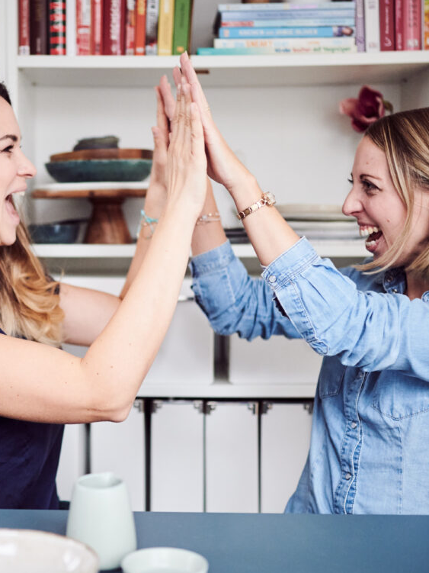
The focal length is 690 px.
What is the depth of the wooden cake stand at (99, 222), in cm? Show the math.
Opposite edges: (31, 195), (146, 194)
Physical span ≈ 30.7 cm
Apparent span = √((146 - 31)² + (195 - 194)²) = 115 px
Distance = focal length × physical span / apparent span = 690 × 30.7 / 115 = 184.2 cm
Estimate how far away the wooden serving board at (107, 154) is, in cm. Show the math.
Opposite edges: (50, 156), (153, 153)
Physical span ≈ 26.5 cm
Apparent span = √((153 - 50)² + (156 - 153)²) = 103 px
Distance = focal length × physical span / apparent span = 690 × 26.5 / 103 = 177.5 cm
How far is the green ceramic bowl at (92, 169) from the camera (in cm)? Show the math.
Opposite edges: (47, 171), (151, 170)
Physical span ≈ 26.8 cm
Apparent span = √((151 - 47)² + (171 - 170)²) = 104 px
Distance = focal length × physical span / apparent span = 690 × 26.8 / 104 = 177.8 cm
